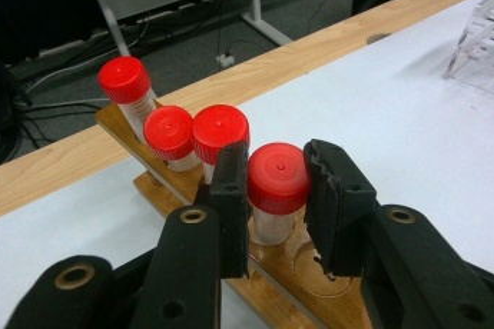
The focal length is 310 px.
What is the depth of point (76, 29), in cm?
176.5
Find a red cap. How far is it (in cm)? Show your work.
Pixel: (279, 182)
Edges: (278, 143), (278, 213)
Size in the image = 213 − 143 = 70 px
Physical size ≈ 2.0 cm
Depth = focal length × physical size / size in the image = 310 × 2.0 / 70 = 8.9 cm
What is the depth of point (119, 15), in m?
1.44
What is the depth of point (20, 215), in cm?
26.7
